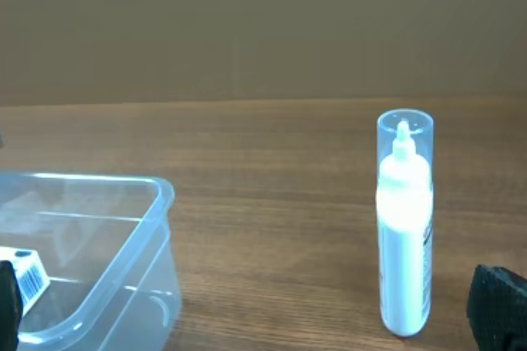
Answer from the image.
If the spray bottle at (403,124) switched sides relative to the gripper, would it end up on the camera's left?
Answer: yes
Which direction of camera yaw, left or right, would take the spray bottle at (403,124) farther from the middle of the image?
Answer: left
